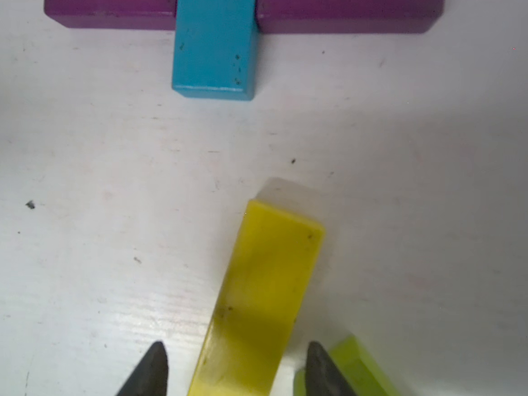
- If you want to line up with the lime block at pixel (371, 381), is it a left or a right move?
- Right
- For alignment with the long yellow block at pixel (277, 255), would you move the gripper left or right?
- Right
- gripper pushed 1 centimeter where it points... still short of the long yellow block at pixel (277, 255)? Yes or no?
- Yes
